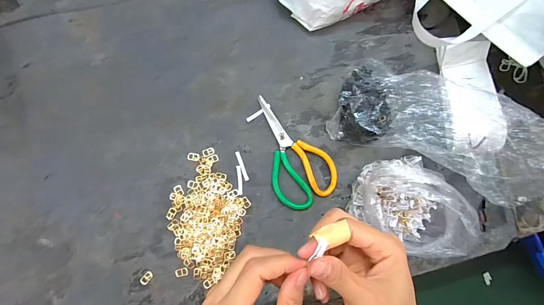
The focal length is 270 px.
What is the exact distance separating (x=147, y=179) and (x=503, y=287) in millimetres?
1703

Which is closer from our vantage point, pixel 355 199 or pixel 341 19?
pixel 355 199

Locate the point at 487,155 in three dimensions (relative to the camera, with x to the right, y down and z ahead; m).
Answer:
(0.312, 0.005, 0.396)

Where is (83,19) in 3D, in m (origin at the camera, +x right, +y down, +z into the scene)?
(-0.305, -0.215, 0.442)

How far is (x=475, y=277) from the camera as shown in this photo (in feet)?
4.424

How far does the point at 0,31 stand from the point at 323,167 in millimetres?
558

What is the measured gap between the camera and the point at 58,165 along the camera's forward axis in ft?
1.387

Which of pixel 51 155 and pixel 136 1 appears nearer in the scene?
pixel 51 155

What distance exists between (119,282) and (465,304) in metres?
1.624

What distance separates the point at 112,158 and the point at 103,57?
0.164 metres

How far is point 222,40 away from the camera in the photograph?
472 mm

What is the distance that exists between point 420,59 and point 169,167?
476 millimetres

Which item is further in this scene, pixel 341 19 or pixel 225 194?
pixel 341 19

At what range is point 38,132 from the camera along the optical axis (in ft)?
1.389

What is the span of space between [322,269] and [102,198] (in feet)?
1.272

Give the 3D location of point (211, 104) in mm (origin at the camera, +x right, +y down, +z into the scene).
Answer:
(-102, -80, 460)

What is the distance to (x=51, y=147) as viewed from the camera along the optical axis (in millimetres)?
423

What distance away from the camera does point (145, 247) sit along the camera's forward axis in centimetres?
43.0

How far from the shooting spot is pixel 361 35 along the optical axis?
0.495 meters

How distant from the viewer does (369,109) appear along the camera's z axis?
0.418 meters

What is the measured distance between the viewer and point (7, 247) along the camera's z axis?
0.404 m
